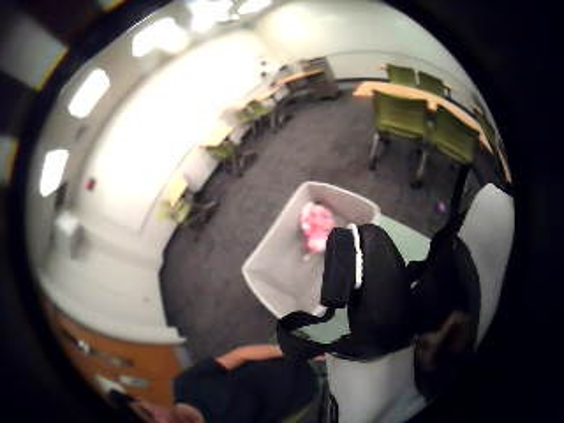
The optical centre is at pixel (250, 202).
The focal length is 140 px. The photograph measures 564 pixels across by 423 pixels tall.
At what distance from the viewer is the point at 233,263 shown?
4.329 ft

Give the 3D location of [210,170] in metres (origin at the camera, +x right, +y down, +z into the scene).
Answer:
(-0.731, -0.594, 2.412)

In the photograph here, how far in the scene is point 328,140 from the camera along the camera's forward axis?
1.505m

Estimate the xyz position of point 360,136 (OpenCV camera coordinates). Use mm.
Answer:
(1329, -799, 1261)

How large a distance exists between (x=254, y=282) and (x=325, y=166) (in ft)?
4.689

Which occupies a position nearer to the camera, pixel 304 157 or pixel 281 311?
pixel 281 311

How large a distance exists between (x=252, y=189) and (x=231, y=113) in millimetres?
1680

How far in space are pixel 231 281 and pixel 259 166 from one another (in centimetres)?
149.6

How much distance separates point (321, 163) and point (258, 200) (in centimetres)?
84.2

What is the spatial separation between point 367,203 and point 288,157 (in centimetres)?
161.2

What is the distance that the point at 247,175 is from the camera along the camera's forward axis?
195.6 centimetres

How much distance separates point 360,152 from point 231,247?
1.758 metres

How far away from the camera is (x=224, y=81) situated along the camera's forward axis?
1.994 metres

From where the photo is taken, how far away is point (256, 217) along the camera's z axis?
4.839ft

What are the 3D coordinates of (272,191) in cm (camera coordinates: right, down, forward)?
(24.9, -12.9, 155.7)

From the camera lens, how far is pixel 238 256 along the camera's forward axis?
1332 millimetres

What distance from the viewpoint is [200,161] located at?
7.389 feet

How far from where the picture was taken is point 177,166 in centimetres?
205.0

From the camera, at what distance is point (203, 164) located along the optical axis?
2310 millimetres
